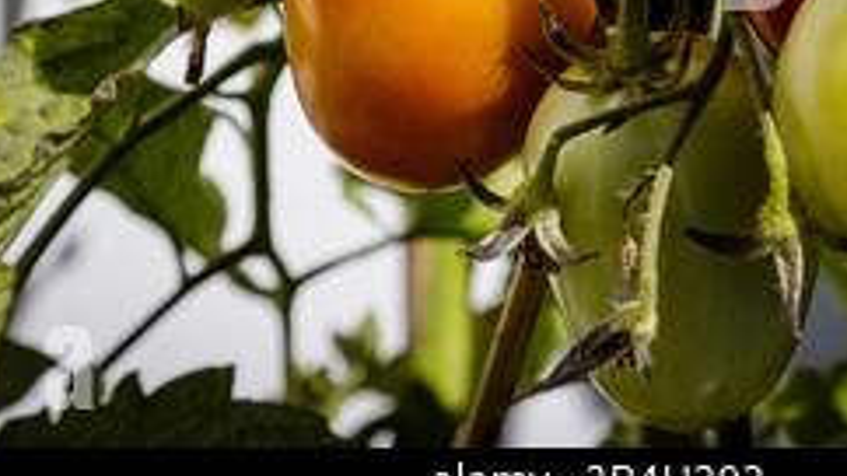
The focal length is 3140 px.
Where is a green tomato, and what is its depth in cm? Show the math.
Location: (691, 278)
Edge pixels: (621, 96), (719, 421)
Apparent size = sqrt((719 - 621)^2 + (421 - 96)^2) = 339 px
True size: about 5.5 cm
Distance from the camera = focal length * true size / apparent size = 3140 * 5.5 / 339 = 50.9 cm
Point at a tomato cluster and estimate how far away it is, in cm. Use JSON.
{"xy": [533, 5], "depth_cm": 51.9}
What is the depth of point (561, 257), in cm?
49.5
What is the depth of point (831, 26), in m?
0.49
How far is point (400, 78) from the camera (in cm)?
52.4
